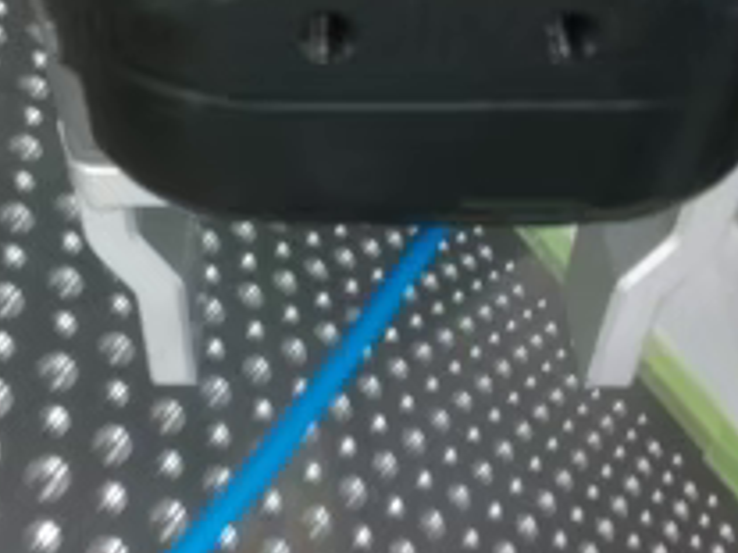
Seen from the camera, the point at (x=229, y=337) lies at a depth of two hundred eighty-three millimetres.
The range offset of the point at (x=83, y=433) beyond the point at (x=269, y=41) is one hundred forty-seven millimetres.
From the lens, the point at (x=16, y=69) is about two hundred ninety-six millimetres away.
The vector from the point at (x=269, y=41) to the point at (x=415, y=454) has a length of two hundred thirty-nine millimetres.
The camera sees the point at (x=415, y=454) at a depth of three hundred seven millimetres.
